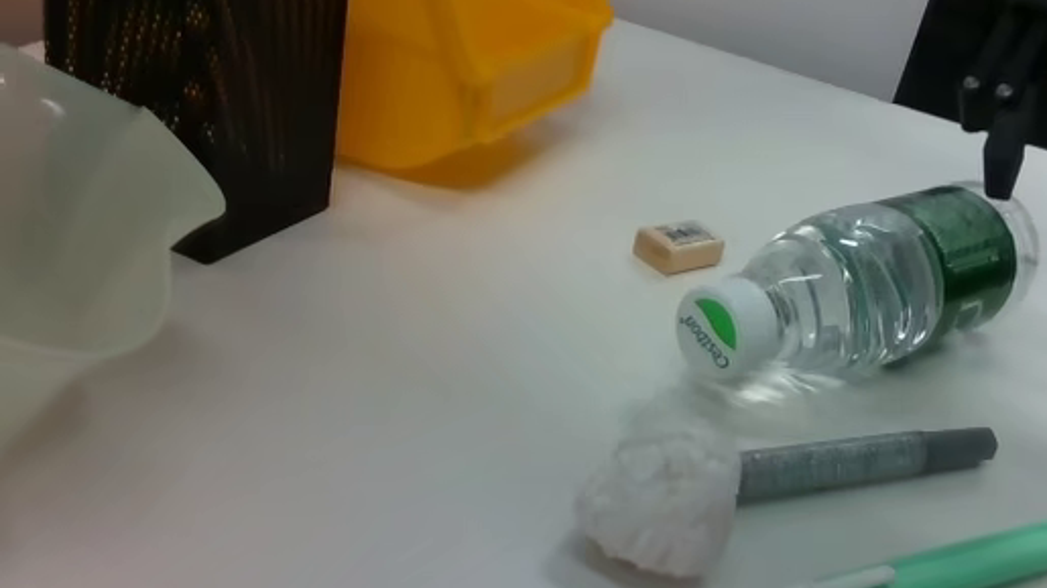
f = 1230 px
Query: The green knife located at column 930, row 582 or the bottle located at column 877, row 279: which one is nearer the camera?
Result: green knife
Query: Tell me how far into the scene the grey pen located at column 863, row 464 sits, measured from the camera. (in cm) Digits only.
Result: 39.1
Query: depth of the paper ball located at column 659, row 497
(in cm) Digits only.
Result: 32.0
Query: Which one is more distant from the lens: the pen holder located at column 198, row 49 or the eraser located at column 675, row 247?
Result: eraser
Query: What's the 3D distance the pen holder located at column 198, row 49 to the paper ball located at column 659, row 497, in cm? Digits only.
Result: 20.9
